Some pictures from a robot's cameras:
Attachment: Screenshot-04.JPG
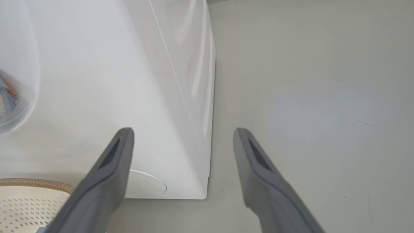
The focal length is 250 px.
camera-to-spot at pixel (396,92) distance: 19 inches
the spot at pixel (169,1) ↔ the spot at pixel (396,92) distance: 18 inches
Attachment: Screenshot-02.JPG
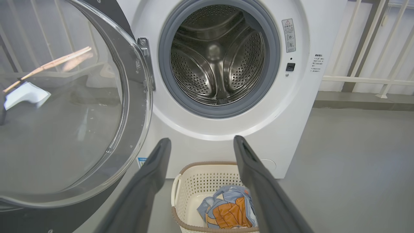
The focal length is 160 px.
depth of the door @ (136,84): 12 inches
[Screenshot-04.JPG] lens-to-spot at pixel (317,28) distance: 26 inches
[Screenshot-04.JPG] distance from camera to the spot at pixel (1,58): 9 inches
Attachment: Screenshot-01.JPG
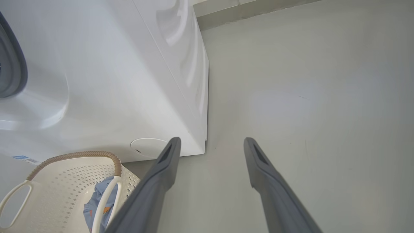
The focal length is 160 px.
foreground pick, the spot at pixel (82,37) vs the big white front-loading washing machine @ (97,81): the spot at pixel (82,37)
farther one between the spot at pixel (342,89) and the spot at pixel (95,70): the spot at pixel (342,89)
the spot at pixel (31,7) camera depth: 5 inches
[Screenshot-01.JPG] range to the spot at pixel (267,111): 17 inches
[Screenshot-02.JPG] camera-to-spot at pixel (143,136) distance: 12 inches
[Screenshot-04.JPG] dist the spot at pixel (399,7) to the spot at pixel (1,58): 32 inches
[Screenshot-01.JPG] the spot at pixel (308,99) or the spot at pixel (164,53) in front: the spot at pixel (164,53)
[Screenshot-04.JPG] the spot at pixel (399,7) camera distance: 25 inches
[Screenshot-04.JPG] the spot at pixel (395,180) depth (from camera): 16 inches
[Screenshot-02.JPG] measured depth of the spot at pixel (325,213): 21 inches
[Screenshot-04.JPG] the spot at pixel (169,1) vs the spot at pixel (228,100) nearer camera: the spot at pixel (169,1)
